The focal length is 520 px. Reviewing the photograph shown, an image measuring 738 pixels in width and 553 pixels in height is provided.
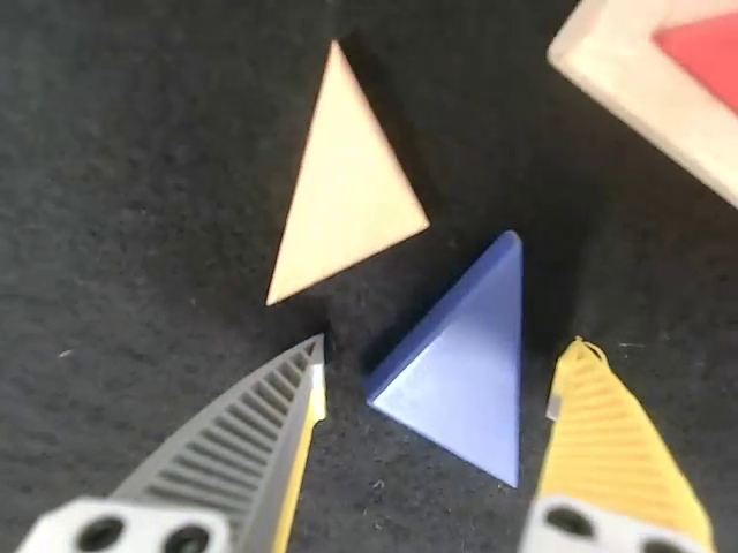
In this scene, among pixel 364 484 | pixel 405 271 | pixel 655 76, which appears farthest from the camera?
pixel 364 484

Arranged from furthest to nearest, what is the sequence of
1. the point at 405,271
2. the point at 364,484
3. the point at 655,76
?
the point at 364,484, the point at 405,271, the point at 655,76

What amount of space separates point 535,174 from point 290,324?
5.9 centimetres

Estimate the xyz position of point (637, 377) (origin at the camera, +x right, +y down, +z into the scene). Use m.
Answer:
(0.067, 0.026, 0.127)

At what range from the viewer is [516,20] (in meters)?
0.087

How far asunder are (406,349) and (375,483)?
4.5 centimetres

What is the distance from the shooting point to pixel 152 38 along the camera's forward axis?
0.085 metres

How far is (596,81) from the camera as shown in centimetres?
8.8

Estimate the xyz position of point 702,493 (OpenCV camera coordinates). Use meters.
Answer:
(0.094, 0.061, 0.142)

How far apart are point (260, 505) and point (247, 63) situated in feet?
0.231

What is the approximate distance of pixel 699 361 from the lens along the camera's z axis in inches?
4.84

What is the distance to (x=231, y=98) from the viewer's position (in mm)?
91

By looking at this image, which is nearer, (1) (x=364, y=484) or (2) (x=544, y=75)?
(2) (x=544, y=75)

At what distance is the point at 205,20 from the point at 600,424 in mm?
97

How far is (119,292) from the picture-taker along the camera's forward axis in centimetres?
10.6

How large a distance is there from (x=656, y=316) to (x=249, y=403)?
90 millimetres

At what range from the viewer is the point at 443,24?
0.087 metres

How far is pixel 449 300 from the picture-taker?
112 mm

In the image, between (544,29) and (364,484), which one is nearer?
(544,29)

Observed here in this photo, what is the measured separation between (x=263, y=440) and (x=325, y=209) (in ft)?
0.140

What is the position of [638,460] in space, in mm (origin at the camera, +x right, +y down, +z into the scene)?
(46, 31, 86)

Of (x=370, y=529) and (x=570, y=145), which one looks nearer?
(x=570, y=145)

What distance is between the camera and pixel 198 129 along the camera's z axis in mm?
93
